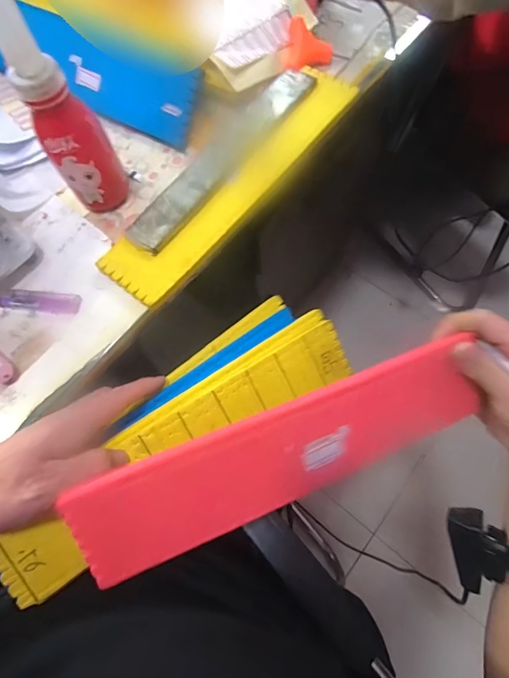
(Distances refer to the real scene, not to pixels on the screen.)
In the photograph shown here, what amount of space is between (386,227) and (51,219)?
860mm

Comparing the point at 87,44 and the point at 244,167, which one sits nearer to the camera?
the point at 244,167

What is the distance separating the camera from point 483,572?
331mm

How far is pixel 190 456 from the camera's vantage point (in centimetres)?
25.6

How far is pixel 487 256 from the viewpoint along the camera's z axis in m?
0.856

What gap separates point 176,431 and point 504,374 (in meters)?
0.273

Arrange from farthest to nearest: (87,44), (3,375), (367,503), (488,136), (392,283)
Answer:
(392,283) > (367,503) > (488,136) > (87,44) > (3,375)

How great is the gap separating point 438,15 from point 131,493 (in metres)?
0.544

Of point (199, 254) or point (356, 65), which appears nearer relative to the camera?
point (199, 254)

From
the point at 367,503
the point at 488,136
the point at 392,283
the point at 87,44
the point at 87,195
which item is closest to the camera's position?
the point at 87,195

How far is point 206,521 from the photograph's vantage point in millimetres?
273

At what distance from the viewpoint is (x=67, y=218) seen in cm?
39.4

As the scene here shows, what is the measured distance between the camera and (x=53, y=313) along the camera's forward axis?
35.8 centimetres

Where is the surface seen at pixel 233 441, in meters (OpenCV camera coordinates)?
(-0.015, 0.073, 0.263)

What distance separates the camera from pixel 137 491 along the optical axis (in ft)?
0.833

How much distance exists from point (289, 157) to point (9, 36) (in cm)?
24.6

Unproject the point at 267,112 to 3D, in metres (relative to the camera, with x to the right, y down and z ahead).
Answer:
(0.015, -0.248, 0.403)

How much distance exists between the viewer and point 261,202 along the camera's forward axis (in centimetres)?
38.2

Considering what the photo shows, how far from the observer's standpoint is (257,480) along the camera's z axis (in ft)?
0.909

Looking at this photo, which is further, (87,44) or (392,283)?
(392,283)

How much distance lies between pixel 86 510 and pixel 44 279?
24.4cm

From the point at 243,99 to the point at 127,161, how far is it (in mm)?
146

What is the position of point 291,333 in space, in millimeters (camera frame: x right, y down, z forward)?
(38, -6, 377)
